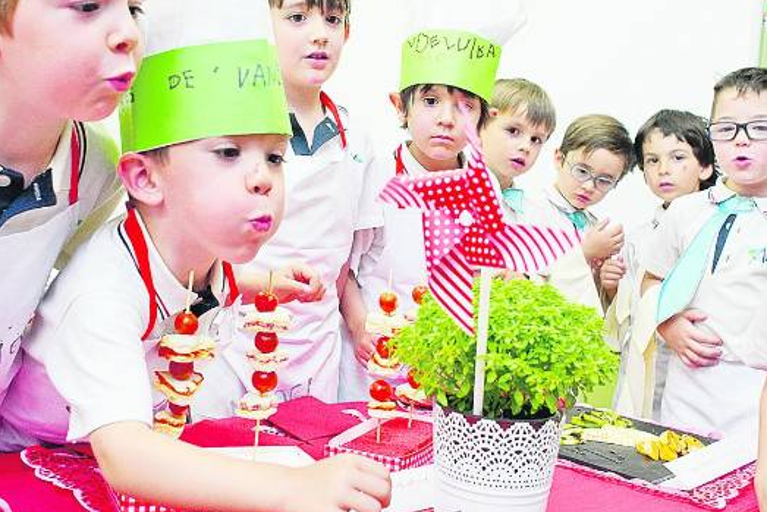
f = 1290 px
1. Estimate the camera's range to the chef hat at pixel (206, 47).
about 47.3 in
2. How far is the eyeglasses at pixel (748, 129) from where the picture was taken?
about 81.7 in
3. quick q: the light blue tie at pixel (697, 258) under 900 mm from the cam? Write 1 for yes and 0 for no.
0
